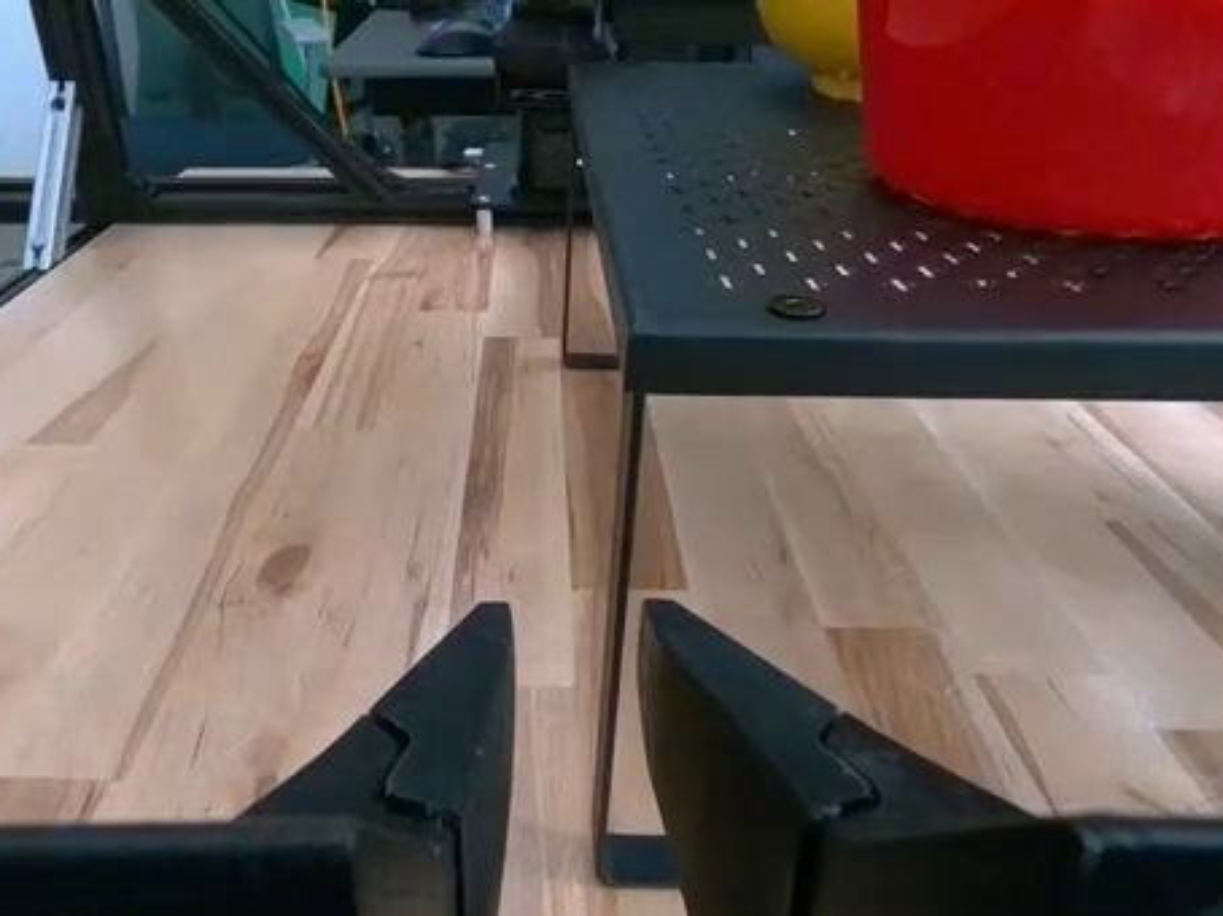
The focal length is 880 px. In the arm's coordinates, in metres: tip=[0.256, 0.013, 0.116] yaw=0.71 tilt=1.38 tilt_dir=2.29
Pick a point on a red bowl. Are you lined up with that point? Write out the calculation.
Red bowl: pixel (1081, 117)
Spot straight below the gripper: below the picture
Offset right in the picture ≈ 0.108 m
Offset up in the picture ≈ 0.104 m
Picture right, in the arm's axes = (cos(yaw), sin(yaw)) = (cos(0.71), sin(0.71)) = (0.758, 0.652)
Picture up, in the arm's axes = (-sin(yaw), cos(yaw)) = (-0.652, 0.758)
Move = offset right × picture right + offset up × picture up = 0.108 × (0.758, 0.652) + 0.104 × (-0.652, 0.758) = (0.014, 0.149) m
Target = tip + move = (0.256, 0.013) + (0.014, 0.149) = (0.270, 0.162) m
Distance to move = √(0.014² + 0.149²) = 0.150 m
Lined up (within 0.02 m)? 0.150 ≥ 0.02, so no
